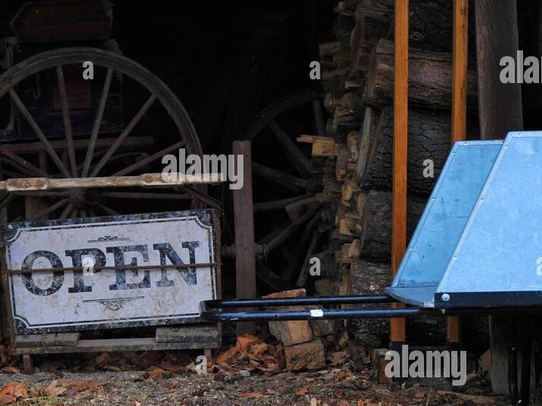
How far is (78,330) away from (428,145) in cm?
218

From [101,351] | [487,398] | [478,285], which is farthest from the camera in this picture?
[101,351]

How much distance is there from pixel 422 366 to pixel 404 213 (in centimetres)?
77

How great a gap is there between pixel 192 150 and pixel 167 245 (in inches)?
43.1

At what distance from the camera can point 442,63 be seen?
5.62m

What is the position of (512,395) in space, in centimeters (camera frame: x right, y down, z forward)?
(108, 87, 501)

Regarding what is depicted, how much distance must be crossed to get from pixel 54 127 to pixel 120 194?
0.76 m

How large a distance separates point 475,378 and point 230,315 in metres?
1.62

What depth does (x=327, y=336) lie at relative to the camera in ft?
21.1

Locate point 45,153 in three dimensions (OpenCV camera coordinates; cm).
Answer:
(-149, -33, 717)

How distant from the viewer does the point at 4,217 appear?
265 inches

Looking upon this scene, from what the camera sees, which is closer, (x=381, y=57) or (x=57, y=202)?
(x=381, y=57)

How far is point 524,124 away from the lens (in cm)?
616

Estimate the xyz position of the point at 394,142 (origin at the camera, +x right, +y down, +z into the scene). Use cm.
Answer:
(62, -30, 551)

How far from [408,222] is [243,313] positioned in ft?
5.14

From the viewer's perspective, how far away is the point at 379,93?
567cm

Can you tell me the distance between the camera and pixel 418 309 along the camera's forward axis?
4.55 m

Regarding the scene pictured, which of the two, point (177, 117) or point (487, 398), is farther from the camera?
point (177, 117)

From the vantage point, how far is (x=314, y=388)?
5515 millimetres

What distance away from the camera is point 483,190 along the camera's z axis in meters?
4.25

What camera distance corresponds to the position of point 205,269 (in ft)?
20.0

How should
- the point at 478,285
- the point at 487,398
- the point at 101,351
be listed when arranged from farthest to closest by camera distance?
1. the point at 101,351
2. the point at 487,398
3. the point at 478,285

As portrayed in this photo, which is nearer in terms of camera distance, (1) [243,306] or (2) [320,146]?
(1) [243,306]
